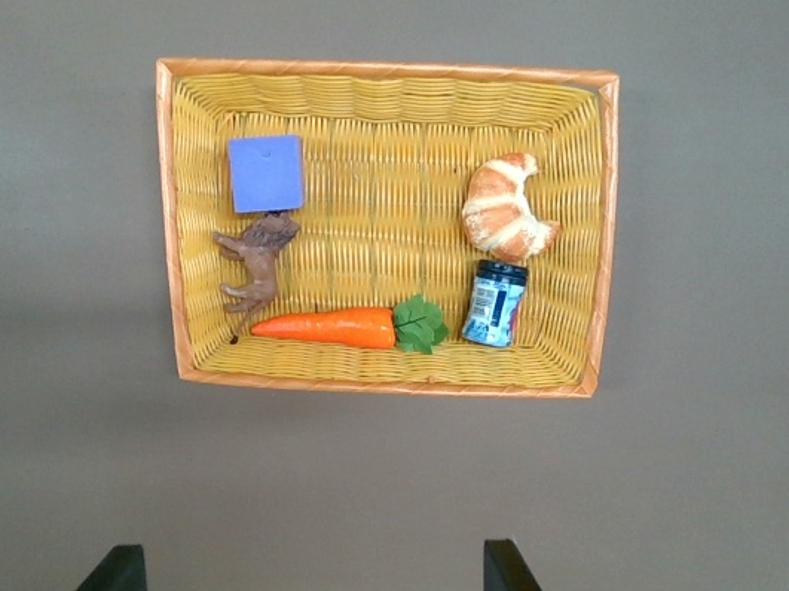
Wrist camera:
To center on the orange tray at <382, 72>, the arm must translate right.
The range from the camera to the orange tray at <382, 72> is 47.5cm.
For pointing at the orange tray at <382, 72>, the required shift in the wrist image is up.
